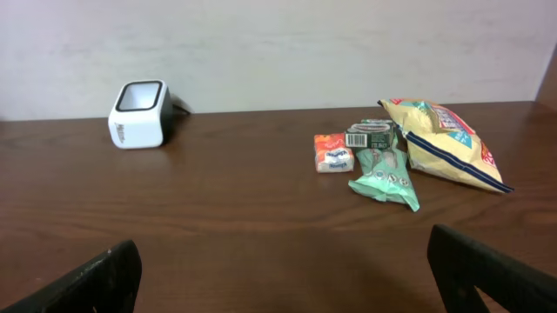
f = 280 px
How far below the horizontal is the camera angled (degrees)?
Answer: 32
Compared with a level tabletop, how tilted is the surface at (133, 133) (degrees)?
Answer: 90
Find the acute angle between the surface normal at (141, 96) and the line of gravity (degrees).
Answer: 21
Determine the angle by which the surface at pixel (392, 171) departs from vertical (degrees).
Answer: 74
